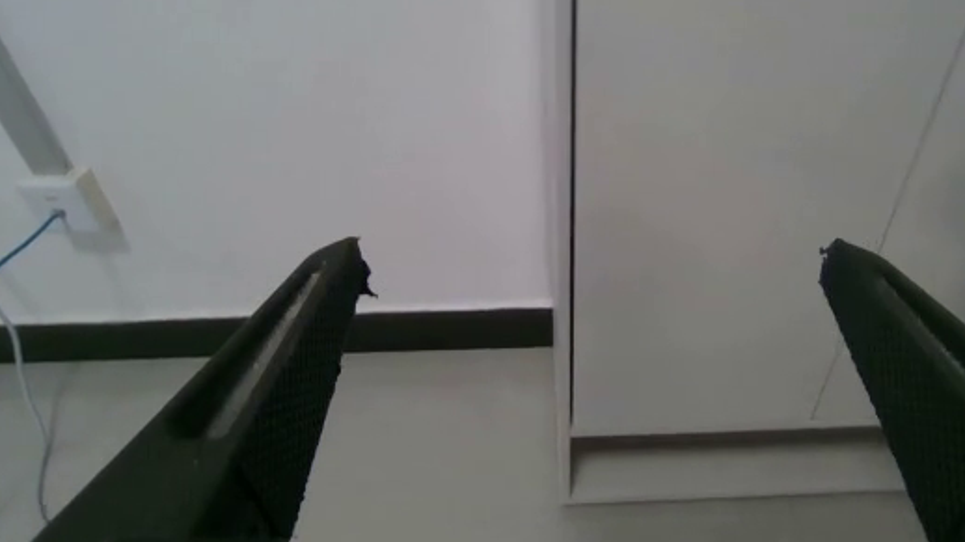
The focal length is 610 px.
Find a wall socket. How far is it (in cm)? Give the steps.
Location: (67, 192)
Endpoints: (34, 210), (103, 197)
Apparent size = √((103 − 34)² + (210 − 197)²) = 70 px
Physical size ≈ 6.5 cm
Distance from the camera = focal length × physical size / apparent size = 610 × 6.5 / 70 = 56.6 cm
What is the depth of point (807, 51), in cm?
32.7
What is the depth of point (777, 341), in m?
0.468
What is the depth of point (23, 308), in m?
0.692
